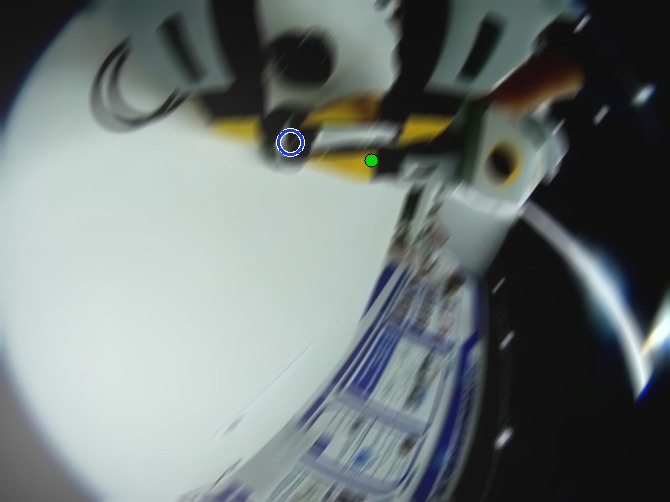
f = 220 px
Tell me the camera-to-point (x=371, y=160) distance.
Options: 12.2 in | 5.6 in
5.6 in
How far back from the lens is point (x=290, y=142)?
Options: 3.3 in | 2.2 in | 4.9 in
4.9 in
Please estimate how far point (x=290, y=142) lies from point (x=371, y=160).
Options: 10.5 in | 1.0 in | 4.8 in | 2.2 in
2.2 in
